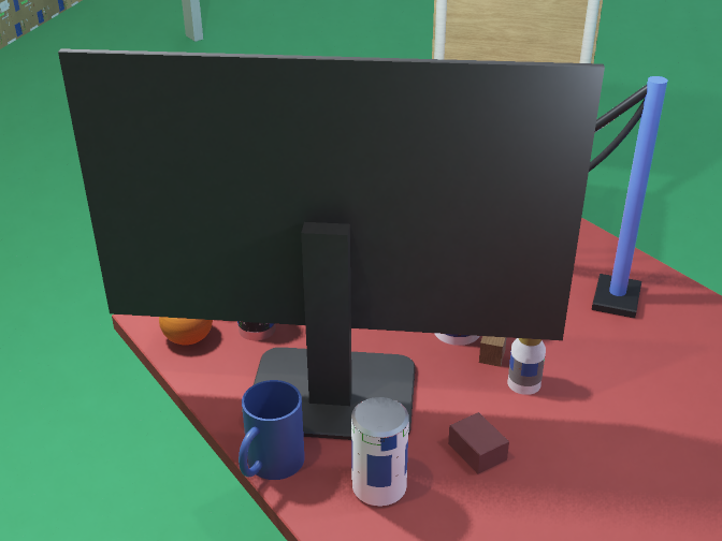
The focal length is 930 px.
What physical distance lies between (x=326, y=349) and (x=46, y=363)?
1441 millimetres

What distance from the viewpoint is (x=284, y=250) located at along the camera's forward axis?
1143 millimetres

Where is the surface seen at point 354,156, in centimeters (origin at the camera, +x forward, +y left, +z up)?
(106.0, 0.8, 13.0)

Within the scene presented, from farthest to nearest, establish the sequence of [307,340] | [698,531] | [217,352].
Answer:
1. [217,352]
2. [307,340]
3. [698,531]

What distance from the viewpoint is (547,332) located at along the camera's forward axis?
1175 millimetres

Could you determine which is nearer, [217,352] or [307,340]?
[307,340]

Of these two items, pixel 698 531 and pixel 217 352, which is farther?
pixel 217 352

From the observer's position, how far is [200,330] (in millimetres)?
1334

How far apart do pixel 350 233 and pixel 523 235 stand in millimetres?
204

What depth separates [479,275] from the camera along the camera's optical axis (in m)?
1.136

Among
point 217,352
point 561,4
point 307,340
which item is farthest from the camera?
point 561,4

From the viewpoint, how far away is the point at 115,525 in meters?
1.966

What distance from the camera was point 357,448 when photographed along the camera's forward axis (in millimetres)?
1073

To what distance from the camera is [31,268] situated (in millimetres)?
2758

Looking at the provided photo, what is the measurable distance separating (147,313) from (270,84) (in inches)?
14.84

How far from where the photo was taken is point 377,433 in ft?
3.431

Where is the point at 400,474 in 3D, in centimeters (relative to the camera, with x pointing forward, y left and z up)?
(109.3, -4.6, -23.9)

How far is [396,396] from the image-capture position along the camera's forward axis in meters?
1.259

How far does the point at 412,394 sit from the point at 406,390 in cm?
1.1

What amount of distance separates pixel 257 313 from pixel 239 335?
0.625 ft

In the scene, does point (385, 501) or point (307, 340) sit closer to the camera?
point (385, 501)

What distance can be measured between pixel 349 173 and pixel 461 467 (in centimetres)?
39.5

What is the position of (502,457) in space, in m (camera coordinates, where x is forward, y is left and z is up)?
(1.167, -0.176, -0.233)
